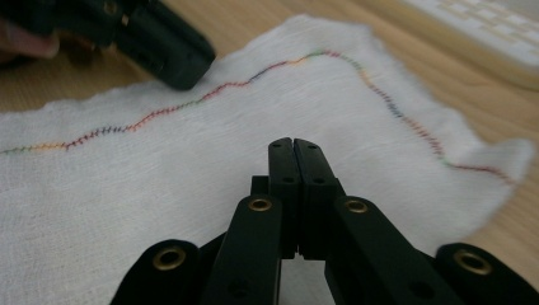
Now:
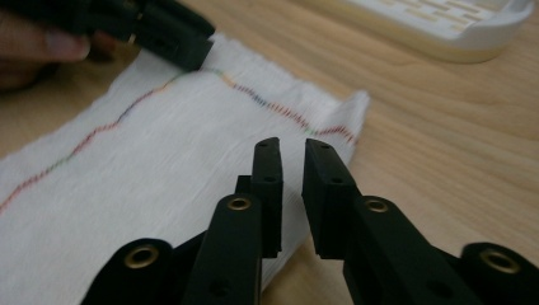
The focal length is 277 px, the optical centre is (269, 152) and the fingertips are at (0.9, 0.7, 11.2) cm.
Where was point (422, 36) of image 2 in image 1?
[499, 58]
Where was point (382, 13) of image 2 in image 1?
[457, 28]
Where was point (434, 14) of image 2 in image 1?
[511, 35]
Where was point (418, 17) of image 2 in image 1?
[495, 36]
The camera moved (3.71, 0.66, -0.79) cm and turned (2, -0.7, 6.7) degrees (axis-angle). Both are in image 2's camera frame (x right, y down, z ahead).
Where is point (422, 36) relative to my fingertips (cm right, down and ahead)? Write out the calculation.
Match in image 1: (499, 58)
Lens distortion: small
Without the rotation = (499, 58) rotated by (-2, 0.7, -6.7) degrees = (490, 42)
Disparity in x = 490 - 422 = 68 px
Pixels from centre = 490 - 269 = 221 px
Depth = (focal length * move right - pixels from centre * move ahead) / disparity = (277 * 3.71 - 221 * (-0.79)) / 68 = (1027.67 - (-174.59)) / 68 = 1202.26 / 68 = 17.7 cm
Right of the camera ~ 10.0 cm
Down from the camera ~ -7.4 cm
From the fingertips = (right, down, depth) - fingertips = (10.0, -7.4, 17.7) - (0.9, 0.7, 11.2) = (9.1, -8.1, 6.5) cm
Between the fingers? no
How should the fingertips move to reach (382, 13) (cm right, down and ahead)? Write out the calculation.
Match in image 1: (457, 28)
Lens distortion: small
Without the rotation = (457, 28) rotated by (-2, 0.7, -6.7) degrees = (444, 18)
Disparity in x = 444 - 382 = 62 px
Pixels from centre = 444 - 269 = 175 px
Depth = (focal length * move right - pixels from centre * move ahead) / disparity = (277 * 3.71 - 175 * (-0.79)) / 62 = (1027.67 - (-138.25)) / 62 = 1165.92 / 62 = 18.8 cm
Right of the camera = (x - centre x) * depth / focal length = (382 - 269) * 18.8 / 277 = 7.7 cm
Down from the camera = (y - centre y) * depth / focal length = (13 - 152) * 18.8 / 277 = -9.4 cm
From the fingertips = (right, down, depth) - fingertips = (7.7, -9.4, 18.8) - (0.9, 0.7, 11.2) = (6.8, -10.1, 7.6) cm
Between the fingers? no
